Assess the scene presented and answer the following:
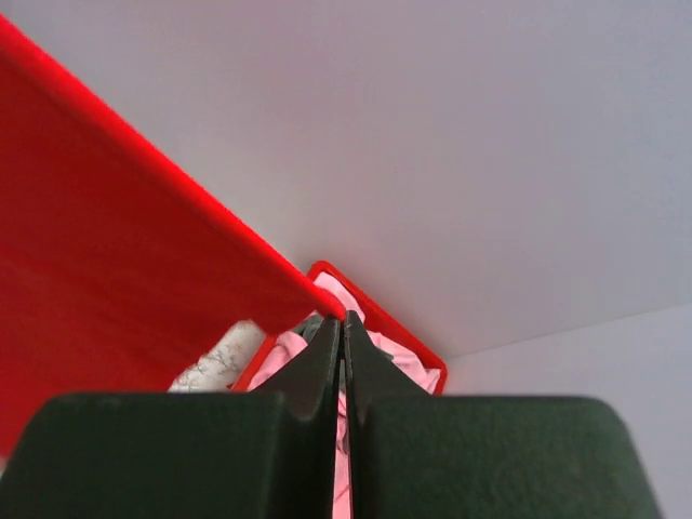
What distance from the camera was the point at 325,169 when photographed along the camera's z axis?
53.4cm

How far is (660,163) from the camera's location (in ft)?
1.230

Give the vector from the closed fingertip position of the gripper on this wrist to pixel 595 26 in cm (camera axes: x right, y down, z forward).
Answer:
(19.5, -20.5, 17.8)

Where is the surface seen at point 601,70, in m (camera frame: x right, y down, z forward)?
(0.210, -0.159, 0.345)

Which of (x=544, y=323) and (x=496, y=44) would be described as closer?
(x=496, y=44)

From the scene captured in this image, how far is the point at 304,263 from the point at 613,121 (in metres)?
0.462

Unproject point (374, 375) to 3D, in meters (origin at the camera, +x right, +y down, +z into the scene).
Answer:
(0.006, 0.023, 0.088)

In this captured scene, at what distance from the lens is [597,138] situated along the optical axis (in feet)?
1.252

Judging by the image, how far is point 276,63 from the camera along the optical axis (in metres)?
0.459

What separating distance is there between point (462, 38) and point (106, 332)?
35.9 cm

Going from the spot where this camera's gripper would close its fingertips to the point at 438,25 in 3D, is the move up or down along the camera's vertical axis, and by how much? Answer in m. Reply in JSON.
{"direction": "up", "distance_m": 0.229}

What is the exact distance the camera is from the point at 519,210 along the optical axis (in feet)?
1.519

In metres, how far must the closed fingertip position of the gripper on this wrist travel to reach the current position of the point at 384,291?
0.516

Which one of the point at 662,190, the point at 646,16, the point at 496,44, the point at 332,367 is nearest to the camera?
the point at 332,367

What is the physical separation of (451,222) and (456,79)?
17.2 cm

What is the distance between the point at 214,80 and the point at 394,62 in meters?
0.230

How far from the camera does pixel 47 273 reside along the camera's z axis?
168mm

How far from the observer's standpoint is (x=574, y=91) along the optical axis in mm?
363

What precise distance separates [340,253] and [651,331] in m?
0.401

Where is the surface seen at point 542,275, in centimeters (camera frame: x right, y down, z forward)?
(23.7, 1.3, 51.2)

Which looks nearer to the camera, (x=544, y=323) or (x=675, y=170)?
(x=675, y=170)

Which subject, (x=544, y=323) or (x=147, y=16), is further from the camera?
(x=544, y=323)

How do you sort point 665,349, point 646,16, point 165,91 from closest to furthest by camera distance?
point 646,16, point 665,349, point 165,91

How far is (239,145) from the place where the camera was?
0.565 metres

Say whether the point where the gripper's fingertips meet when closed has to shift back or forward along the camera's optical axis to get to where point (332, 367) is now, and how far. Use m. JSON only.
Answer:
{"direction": "back", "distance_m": 0.055}

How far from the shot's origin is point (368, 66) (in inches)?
16.52
